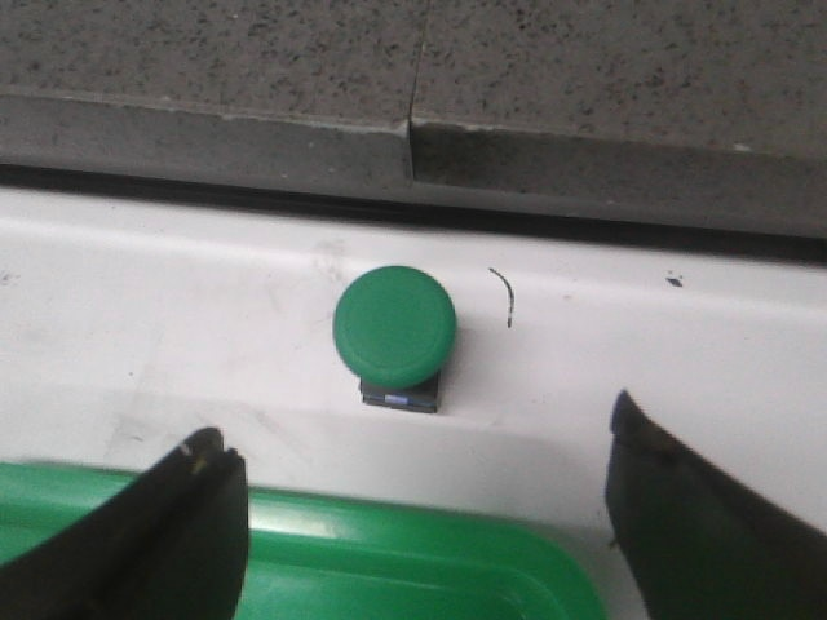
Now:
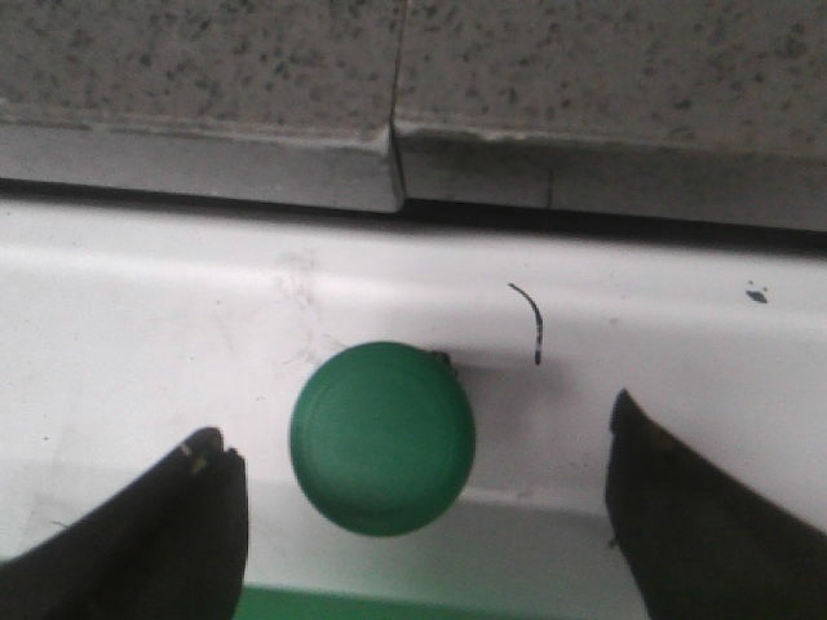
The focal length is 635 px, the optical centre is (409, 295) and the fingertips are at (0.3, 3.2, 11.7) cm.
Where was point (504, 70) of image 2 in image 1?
[480, 89]
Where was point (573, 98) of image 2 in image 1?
[521, 106]
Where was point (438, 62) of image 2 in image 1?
[439, 83]
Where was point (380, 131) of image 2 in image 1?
[402, 122]
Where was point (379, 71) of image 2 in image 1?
[403, 88]
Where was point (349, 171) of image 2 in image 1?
[380, 153]
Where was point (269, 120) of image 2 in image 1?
[333, 114]
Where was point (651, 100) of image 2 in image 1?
[569, 108]
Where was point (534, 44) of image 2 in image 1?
[498, 75]
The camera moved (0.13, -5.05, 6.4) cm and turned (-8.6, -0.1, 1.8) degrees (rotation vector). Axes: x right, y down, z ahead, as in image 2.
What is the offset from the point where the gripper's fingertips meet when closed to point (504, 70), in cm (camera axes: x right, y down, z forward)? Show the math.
Match in image 1: (480, 89)
Lens distortion: small
With the camera's turn undone = (480, 89) rotated by (8.6, 0.1, -1.8) degrees = (477, -25)
Parallax in y = -25 − 70 = -95 px
Pixels from centre = -25 − 295 = -320 px
Depth = (focal length × move down − pixels from centre × move ahead) / parallax = (635 × (-5.05) − (-320) × 6.4) / (-95) = (-3206.75 − (-2048)) / (-95) = -1158.75 / (-95) = 12.2 cm
Right of the camera = (x − centre x) × depth / focal length = (504 − 409) × 12.2 / 635 = 1.8 cm
Down from the camera = (y − centre y) × depth / focal length = (70 − 295) × 12.2 / 635 = -4.3 cm
From the fingertips = (right, down, depth) − fingertips = (1.8, -4.3, 12.2) − (0.3, 3.2, 11.7) = (1.5, -7.5, 0.5) cm
Between the fingers? no
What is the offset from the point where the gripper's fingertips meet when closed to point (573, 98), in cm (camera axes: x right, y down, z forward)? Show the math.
Match in image 1: (521, 106)
Lens distortion: small
With the camera's turn undone = (521, 106) rotated by (8.6, 0.1, -1.8) degrees = (521, -7)
Parallax in y = -7 − 98 = -105 px
Pixels from centre = -7 − 295 = -302 px
Depth = (focal length × move down − pixels from centre × move ahead) / parallax = (635 × (-5.05) − (-302) × 6.4) / (-105) = (-3206.75 − (-1932.8)) / (-105) = -1273.95 / (-105) = 12.1 cm
Right of the camera = (x − centre x) × depth / focal length = (573 − 409) × 12.1 / 635 = 3.1 cm
Down from the camera = (y − centre y) × depth / focal length = (98 − 295) × 12.1 / 635 = -3.8 cm
From the fingertips = (right, down, depth) − fingertips = (3.1, -3.8, 12.1) − (0.3, 3.2, 11.7) = (2.8, -7.0, 0.4) cm
Between the fingers? no
